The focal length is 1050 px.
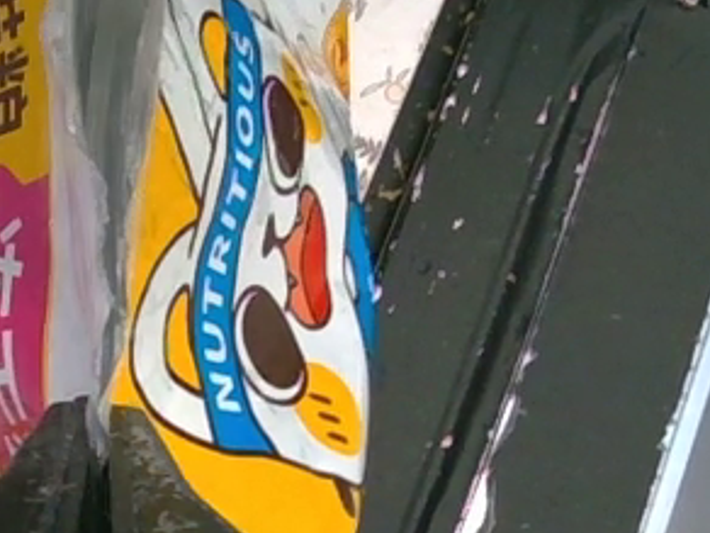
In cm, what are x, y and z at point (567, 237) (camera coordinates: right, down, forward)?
(7.8, -1.1, 43.3)

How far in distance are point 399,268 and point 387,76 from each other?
3.17 inches

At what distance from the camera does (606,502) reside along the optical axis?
409 millimetres

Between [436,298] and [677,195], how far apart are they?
0.103m

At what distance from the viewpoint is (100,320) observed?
0.469 feet

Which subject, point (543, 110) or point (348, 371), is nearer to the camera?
point (348, 371)

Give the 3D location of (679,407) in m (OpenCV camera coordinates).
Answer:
(0.116, 0.053, 0.423)

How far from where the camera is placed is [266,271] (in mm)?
213

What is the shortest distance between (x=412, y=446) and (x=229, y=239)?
221 millimetres

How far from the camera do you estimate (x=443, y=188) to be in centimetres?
43.2

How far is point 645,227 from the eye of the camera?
0.440m

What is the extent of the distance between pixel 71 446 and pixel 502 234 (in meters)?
0.327

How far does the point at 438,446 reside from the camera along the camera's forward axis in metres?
0.406

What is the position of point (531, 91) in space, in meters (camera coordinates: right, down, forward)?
(0.067, -0.070, 0.449)

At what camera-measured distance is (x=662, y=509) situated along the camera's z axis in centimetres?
41.3

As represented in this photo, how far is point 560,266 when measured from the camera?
0.429 meters

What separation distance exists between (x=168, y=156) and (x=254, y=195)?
33mm

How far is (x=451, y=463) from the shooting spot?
0.405 meters

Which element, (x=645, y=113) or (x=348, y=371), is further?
(x=645, y=113)

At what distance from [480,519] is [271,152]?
8.67 inches
